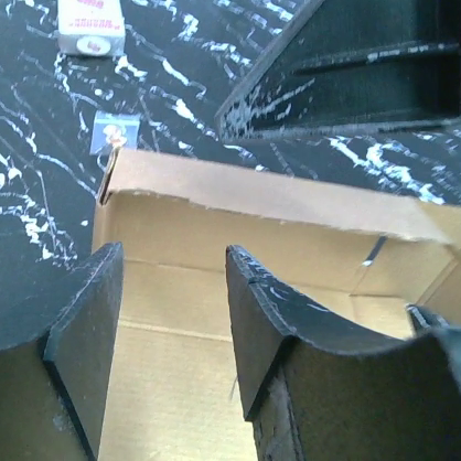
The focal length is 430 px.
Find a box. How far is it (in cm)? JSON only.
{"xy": [89, 11], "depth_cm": 46.9}
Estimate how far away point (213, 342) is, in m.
0.268
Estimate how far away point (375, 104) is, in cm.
14.2
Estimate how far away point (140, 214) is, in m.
0.266
